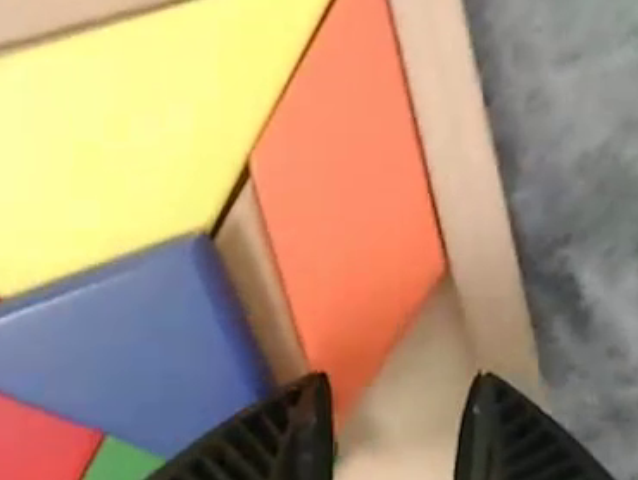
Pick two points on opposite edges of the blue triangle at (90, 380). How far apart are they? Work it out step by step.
Actual size ≈ 2.7 cm
Edges: (54, 282), (111, 436)
Size in the image = √((111 - 54)² + (436 - 282)²) = 164 px
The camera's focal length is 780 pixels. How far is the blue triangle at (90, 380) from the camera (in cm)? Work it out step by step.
Depth = focal length × actual size / size in the image = 780 × 2.7 / 164 = 12.8 cm
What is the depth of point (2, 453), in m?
0.136
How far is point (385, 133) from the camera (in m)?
0.121
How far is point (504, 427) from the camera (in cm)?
11.3
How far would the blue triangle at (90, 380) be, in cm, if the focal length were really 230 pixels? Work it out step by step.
Depth = focal length × actual size / size in the image = 230 × 2.7 / 164 = 3.8 cm
